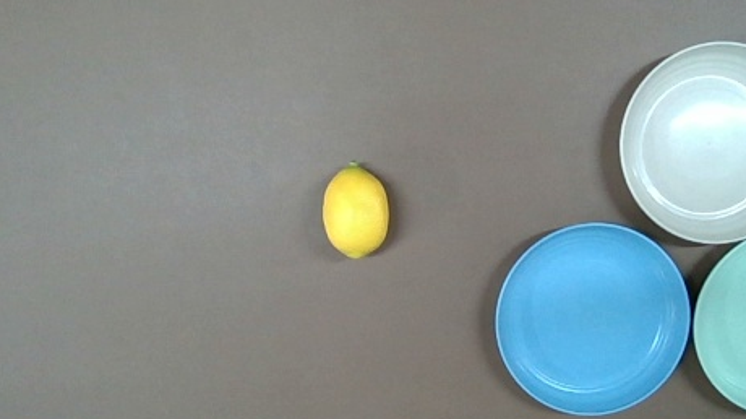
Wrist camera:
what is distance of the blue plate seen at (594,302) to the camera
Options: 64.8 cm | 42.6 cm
64.8 cm
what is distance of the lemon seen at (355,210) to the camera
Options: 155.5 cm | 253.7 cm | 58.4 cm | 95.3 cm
58.4 cm
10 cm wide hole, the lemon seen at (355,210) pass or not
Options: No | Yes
Yes
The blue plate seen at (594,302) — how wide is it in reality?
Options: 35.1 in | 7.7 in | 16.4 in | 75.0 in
7.7 in
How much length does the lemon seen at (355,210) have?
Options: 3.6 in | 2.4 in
3.6 in
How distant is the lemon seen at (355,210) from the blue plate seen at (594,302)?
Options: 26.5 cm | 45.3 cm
26.5 cm
